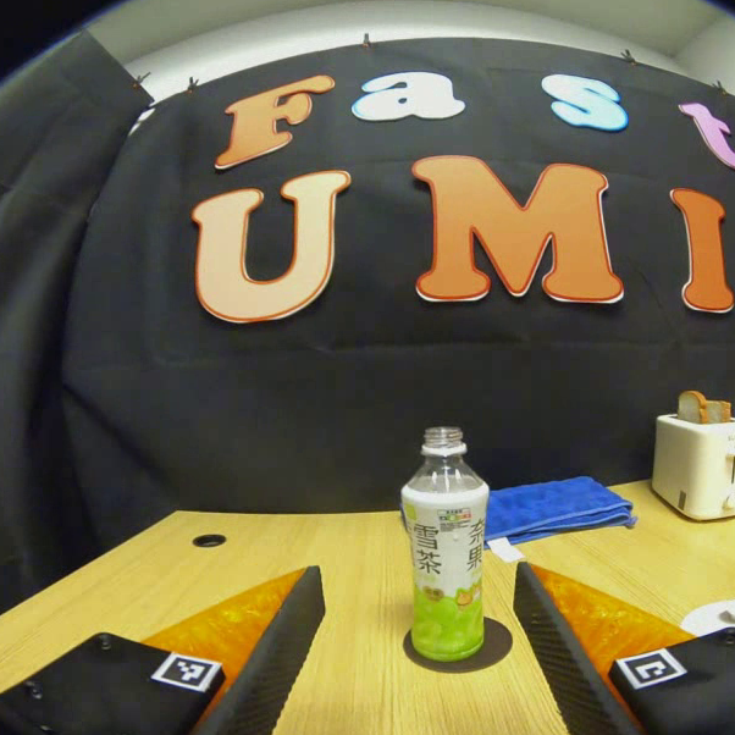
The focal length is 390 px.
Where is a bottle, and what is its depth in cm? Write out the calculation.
Location: (443, 492)
Edges: (410, 543), (484, 543)
Span in pixels = 484 - 410 = 74 px
Physical span: about 5.1 cm
Depth = focal length * physical span / span in pixels = 390 * 5.1 / 74 = 26.9 cm
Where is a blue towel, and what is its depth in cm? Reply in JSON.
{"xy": [536, 510], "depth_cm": 53.3}
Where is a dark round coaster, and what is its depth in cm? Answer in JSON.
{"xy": [497, 639], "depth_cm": 25.9}
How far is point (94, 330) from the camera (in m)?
0.613
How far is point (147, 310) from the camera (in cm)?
61.3
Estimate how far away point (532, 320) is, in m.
0.612
